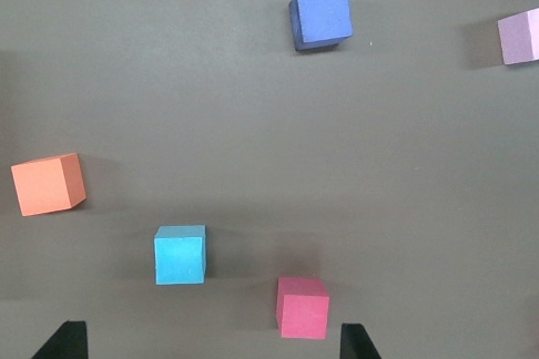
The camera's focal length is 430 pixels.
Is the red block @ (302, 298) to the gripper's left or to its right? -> right
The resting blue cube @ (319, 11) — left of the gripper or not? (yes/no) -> no
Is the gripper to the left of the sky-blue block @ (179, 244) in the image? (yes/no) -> no
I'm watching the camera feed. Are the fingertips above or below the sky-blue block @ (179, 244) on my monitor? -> below
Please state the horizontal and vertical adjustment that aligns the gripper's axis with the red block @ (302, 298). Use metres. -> right by 0.085 metres, down by 0.133 metres
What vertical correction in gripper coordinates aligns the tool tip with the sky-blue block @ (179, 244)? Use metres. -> down by 0.059 metres
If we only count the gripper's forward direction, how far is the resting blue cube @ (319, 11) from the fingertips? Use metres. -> 0.350 metres
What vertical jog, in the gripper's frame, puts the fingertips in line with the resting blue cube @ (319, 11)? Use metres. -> up by 0.216 metres
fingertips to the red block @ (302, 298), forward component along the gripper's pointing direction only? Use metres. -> 0.370 metres
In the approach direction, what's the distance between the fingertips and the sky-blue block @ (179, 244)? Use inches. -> 14.1 inches
